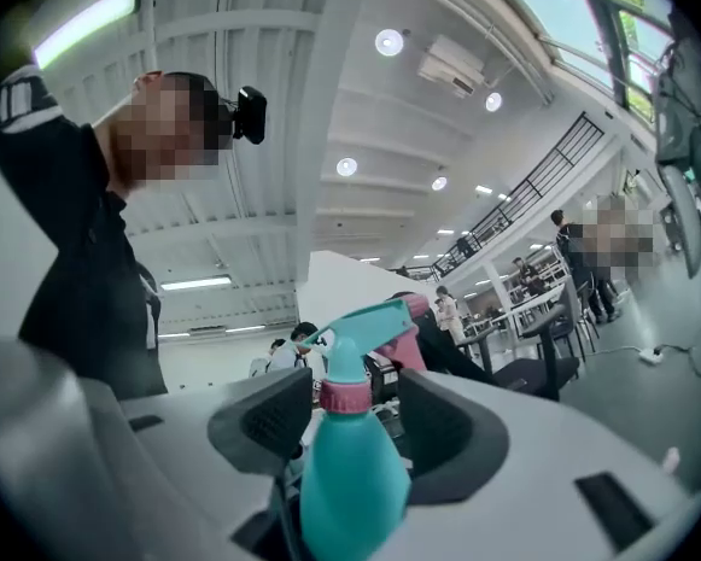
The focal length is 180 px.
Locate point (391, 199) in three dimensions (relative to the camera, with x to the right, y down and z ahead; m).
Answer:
(1.521, -3.015, 6.350)

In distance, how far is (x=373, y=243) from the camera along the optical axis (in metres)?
7.735

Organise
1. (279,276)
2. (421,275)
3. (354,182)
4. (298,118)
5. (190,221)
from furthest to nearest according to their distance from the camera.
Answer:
(421,275), (354,182), (279,276), (190,221), (298,118)

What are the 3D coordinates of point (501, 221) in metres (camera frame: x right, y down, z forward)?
(4.790, -1.885, 4.636)

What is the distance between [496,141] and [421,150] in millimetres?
2387

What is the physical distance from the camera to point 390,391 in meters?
1.482

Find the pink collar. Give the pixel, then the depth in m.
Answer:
(344, 395), 0.093 m

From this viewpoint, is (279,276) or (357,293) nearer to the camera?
(279,276)

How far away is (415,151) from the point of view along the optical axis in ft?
15.308

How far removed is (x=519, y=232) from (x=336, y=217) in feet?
19.198

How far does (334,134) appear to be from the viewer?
3818mm

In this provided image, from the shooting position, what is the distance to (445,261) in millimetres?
6676

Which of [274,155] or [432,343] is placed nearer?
[432,343]

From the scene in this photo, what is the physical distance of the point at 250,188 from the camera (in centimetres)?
165.0

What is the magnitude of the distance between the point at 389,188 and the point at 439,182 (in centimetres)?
174.8

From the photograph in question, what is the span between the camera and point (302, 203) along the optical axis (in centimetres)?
178.1

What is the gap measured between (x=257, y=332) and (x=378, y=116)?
283.31 inches

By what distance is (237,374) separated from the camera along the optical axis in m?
4.751
